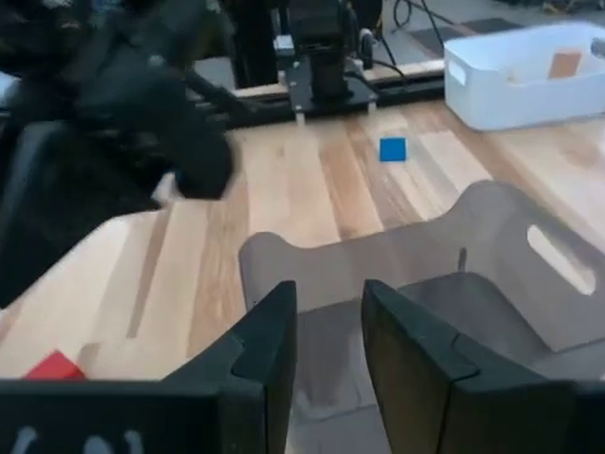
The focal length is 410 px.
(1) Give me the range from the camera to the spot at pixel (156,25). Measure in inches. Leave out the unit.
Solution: 8.5
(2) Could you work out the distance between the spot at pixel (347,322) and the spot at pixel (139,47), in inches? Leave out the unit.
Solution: 9.0
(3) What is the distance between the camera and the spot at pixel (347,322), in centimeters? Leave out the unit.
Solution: 31.1
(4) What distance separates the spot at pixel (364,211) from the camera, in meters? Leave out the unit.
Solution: 0.420
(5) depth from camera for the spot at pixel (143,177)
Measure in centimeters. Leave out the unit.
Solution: 18.3
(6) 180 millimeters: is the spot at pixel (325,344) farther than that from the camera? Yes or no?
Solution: yes
